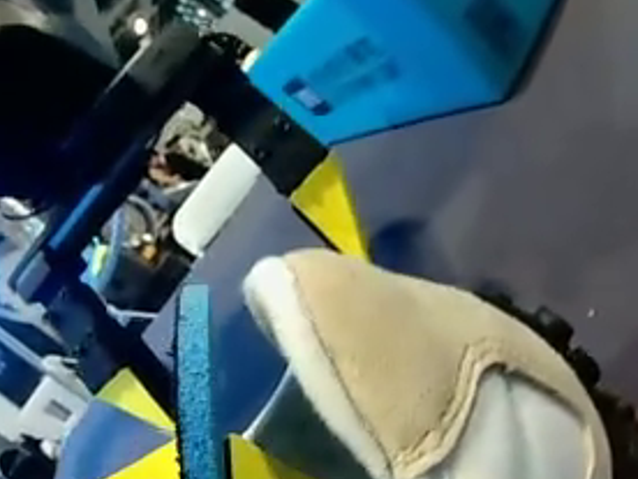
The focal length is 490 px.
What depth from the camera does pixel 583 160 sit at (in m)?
0.22

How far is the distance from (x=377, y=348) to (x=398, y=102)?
37.8 cm

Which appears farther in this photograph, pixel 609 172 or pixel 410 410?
pixel 609 172

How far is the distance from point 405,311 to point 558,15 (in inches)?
13.91

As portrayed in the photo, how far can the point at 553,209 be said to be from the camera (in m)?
0.22

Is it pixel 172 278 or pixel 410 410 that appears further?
pixel 172 278

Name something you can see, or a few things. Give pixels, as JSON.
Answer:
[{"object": "insole", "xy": [195, 350]}]

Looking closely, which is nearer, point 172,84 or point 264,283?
point 264,283

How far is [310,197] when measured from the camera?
0.16 meters

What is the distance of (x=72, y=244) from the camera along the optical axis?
18.0 cm

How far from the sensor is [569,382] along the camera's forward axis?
8.4cm

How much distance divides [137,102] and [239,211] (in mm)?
668

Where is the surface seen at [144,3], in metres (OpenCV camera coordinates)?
(-2.489, -3.659, 6.474)

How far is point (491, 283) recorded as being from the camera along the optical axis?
0.731 feet

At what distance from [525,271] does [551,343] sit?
0.13m

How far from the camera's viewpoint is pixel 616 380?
13.7 centimetres

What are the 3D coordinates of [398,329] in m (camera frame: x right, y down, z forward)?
(0.013, 0.014, 0.074)

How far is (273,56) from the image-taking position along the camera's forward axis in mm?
487
